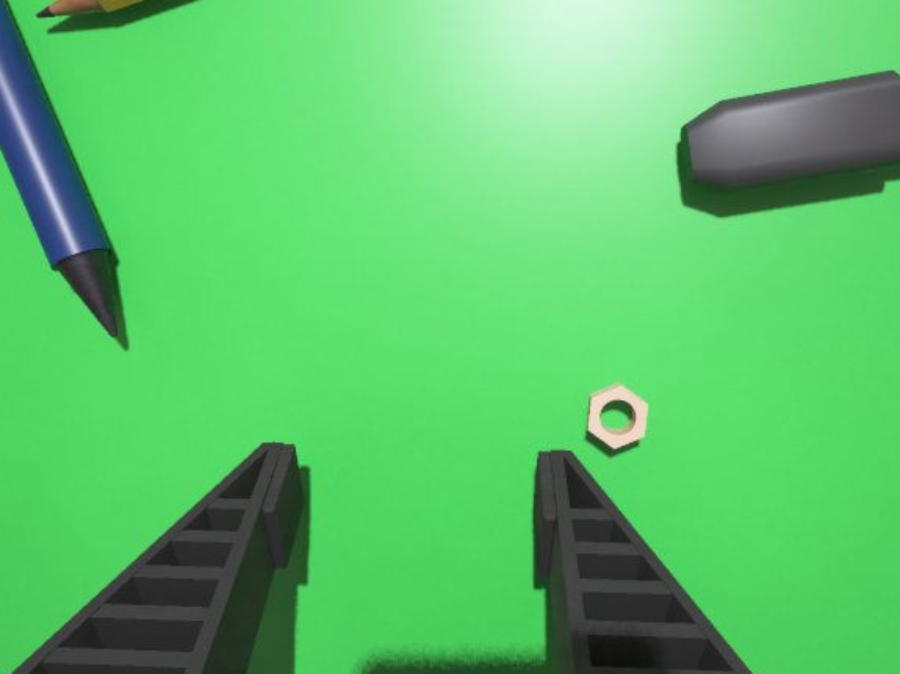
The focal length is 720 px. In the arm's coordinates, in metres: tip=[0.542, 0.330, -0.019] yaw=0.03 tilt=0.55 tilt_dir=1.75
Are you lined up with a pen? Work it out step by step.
Pen: pixel (30, 136)
Spot straight below the gripper: (423, 467)
Error right in the picture ≈ -0.071 m
Error up in the picture ≈ 0.058 m
Picture right, in the arm's axes = (cos(yaw), sin(yaw)) = (cos(0.03), sin(0.03)) = (1.000, 0.030)
Picture up, in the arm's axes = (-sin(yaw), cos(yaw)) = (-0.030, 1.000)
Move = error right · picture right + error up · picture up = -0.071 · (1.000, 0.030) + 0.058 · (-0.030, 1.000) = (-0.073, 0.056) m
Goal = tip + move = (0.542, 0.330) + (-0.073, 0.056) = (0.469, 0.386) m
Distance to move = √((-0.073)² + 0.056²) = 0.092 m
Lined up (within 0.02 m)? 0.092 ≥ 0.02, so no
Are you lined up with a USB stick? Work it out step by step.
USB stick: pixel (817, 132)
Spot straight below the gripper: (423, 467)
Error right in the picture ≈ 0.064 m
Error up in the picture ≈ 0.059 m
Picture right, in the arm's axes = (cos(yaw), sin(yaw)) = (cos(0.03), sin(0.03)) = (1.000, 0.030)
Picture up, in the arm's axes = (-sin(yaw), cos(yaw)) = (-0.030, 1.000)
Move = error right · picture right + error up · picture up = 0.064 · (1.000, 0.030) + 0.059 · (-0.030, 1.000) = (0.062, 0.061) m
Goal = tip + move = (0.542, 0.330) + (0.062, 0.061) = (0.604, 0.391) m
Distance to move = √(0.062² + 0.061²) = 0.087 m
Lined up (within 0.02 m)? 0.087 ≥ 0.02, so no
